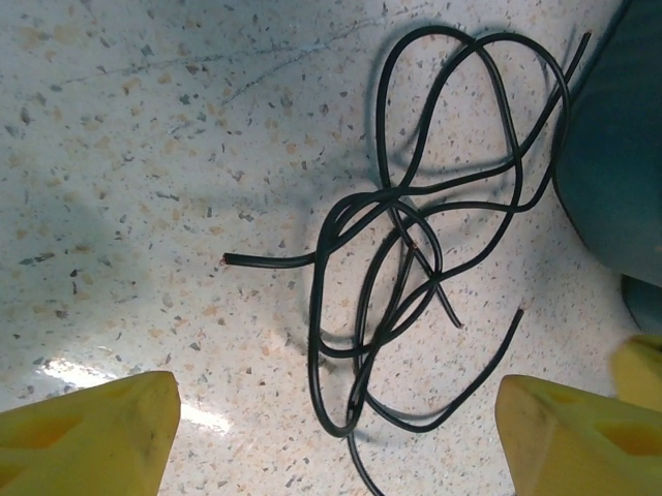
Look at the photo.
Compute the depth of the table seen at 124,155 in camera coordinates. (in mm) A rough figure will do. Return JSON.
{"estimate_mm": 103}
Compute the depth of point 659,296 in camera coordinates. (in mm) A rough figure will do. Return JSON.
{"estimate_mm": 288}
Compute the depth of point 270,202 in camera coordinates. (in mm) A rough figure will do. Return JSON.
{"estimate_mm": 129}
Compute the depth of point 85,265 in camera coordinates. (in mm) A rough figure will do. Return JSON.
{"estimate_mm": 104}
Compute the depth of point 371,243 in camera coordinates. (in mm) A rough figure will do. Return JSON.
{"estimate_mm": 158}
